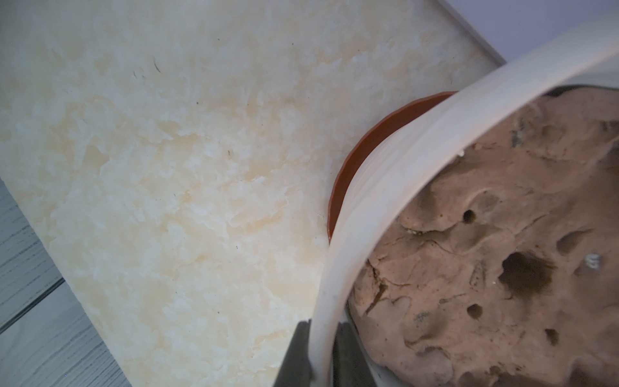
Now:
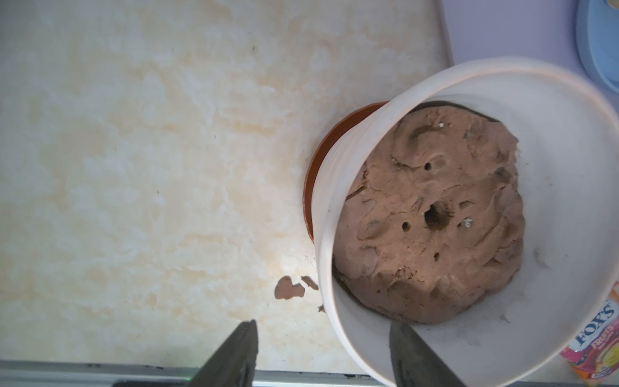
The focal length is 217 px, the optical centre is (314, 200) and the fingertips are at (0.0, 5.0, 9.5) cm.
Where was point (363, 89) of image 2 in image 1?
[351, 117]
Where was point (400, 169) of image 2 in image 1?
[424, 243]
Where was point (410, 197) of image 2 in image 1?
[460, 272]
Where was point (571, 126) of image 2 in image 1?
out of view
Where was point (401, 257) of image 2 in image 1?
[488, 353]
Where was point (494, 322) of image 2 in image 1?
out of view
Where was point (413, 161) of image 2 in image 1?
[440, 224]
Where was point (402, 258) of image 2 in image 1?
[491, 355]
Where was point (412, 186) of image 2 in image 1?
[455, 258]
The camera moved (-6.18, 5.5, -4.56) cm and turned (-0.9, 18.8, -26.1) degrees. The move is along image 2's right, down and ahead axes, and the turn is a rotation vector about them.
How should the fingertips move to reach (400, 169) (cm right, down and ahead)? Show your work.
Match in image 1: (424, 243)
Lens distortion: small
With the camera's turn undone = (424, 243) rotated by (0.9, -18.8, 26.1) degrees = (321, 261)
Shift in y = 261 - 169 = 92 px
Pixels from centre = 261 - 200 = 61 px
Depth = (focal length * move down - pixels from centre * move ahead) / shift = (217 * 5.5 - 61 * (-4.56)) / 92 = (1193.5 - (-278.16)) / 92 = 1471.66 / 92 = 16.0 cm
Right of the camera ≈ 6.3 cm
Down from the camera ≈ -2.1 cm
From the fingertips = (right, down, depth) - fingertips = (6.3, -2.1, 16.0) - (0.0, 5.0, 9.5) = (6.3, -7.1, 6.5) cm
Between the fingers? no
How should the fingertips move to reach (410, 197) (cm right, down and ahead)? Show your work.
Match in image 1: (460, 272)
Lens distortion: small
With the camera's turn undone = (460, 272) rotated by (0.9, -18.8, 26.1) degrees = (336, 295)
Shift in y = 295 - 197 = 98 px
Pixels from centre = 295 - 200 = 95 px
Depth = (focal length * move down - pixels from centre * move ahead) / shift = (217 * 5.5 - 95 * (-4.56)) / 98 = (1193.5 - (-433.2)) / 98 = 1626.7 / 98 = 16.6 cm
Right of the camera = (x - centre x) * depth / focal length = (410 - 314) * 16.6 / 217 = 7.3 cm
Down from the camera = (y - centre y) * depth / focal length = (197 - 200) * 16.6 / 217 = -0.2 cm
From the fingertips = (right, down, depth) - fingertips = (7.3, -0.2, 16.6) - (0.0, 5.0, 9.5) = (7.3, -5.2, 7.1) cm
Between the fingers? no
